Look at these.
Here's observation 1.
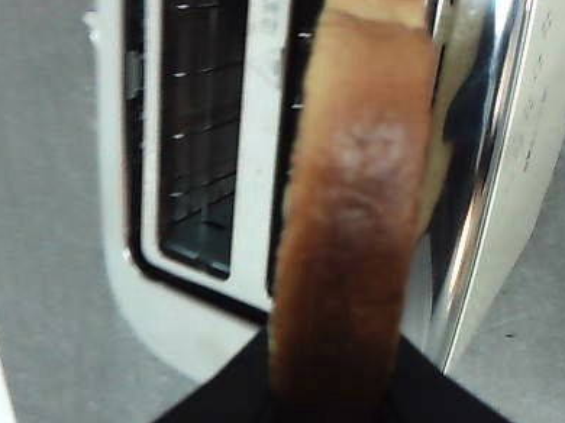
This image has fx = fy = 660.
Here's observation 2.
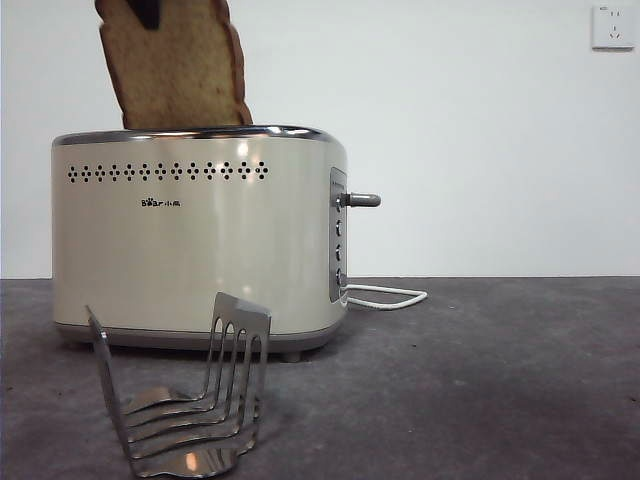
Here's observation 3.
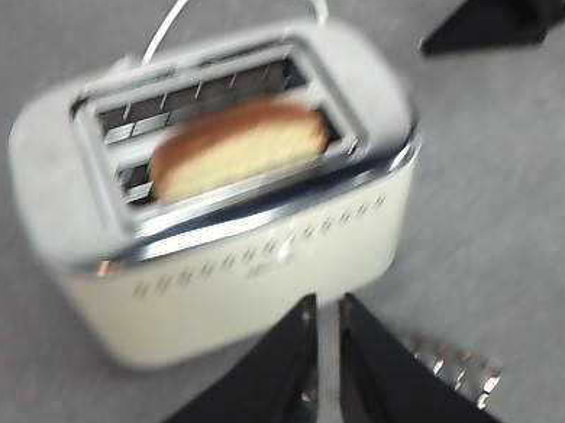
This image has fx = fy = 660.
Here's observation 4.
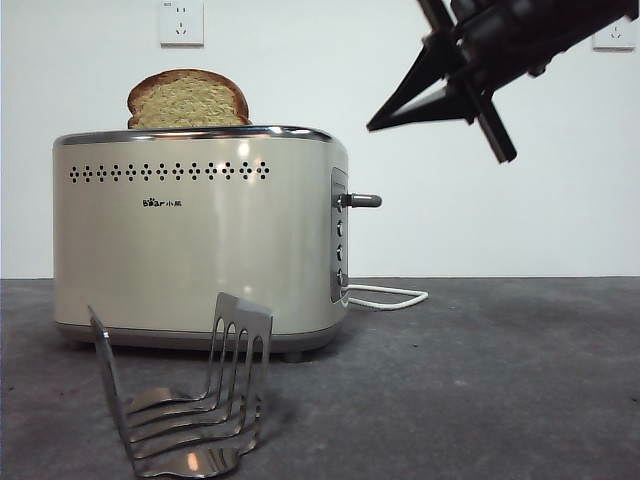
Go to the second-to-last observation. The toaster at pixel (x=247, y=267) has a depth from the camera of 407 mm.
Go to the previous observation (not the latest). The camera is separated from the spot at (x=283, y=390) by 92 mm.
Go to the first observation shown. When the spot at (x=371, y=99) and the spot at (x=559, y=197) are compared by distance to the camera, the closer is the spot at (x=371, y=99).
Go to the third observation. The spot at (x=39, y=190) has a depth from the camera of 385 mm.
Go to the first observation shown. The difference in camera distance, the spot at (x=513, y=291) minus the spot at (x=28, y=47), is -109 mm.
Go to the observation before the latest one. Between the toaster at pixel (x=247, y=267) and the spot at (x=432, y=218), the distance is 236 mm.
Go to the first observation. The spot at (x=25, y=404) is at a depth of 699 mm.
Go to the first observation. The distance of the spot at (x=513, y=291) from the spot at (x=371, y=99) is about 352 mm.
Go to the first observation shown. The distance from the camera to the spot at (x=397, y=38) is 80 mm.
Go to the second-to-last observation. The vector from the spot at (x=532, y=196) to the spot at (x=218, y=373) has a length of 318 mm.
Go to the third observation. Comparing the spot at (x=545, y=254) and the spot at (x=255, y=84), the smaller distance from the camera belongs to the spot at (x=255, y=84).
